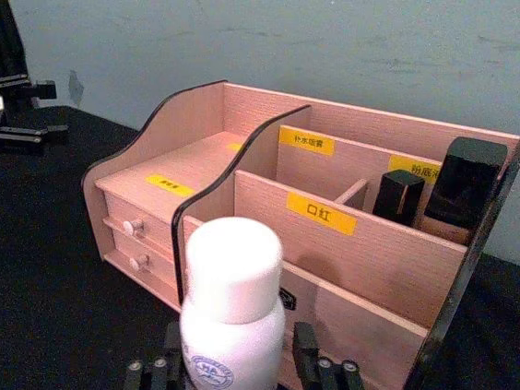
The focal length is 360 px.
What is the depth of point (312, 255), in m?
0.261
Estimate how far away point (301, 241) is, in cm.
26.2
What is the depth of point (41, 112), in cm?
78.6
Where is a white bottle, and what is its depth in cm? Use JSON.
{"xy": [231, 318], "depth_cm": 13.0}
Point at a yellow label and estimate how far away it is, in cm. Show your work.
Position in the image: (322, 214)
Opposite edges: (287, 199), (354, 227)
Size in the image = √((354 − 287)² + (227 − 199)²) = 73 px
Physical size ≈ 4.9 cm
Distance from the camera = focal length × physical size ÷ size in the image = 360 × 4.9 ÷ 73 = 24.2 cm
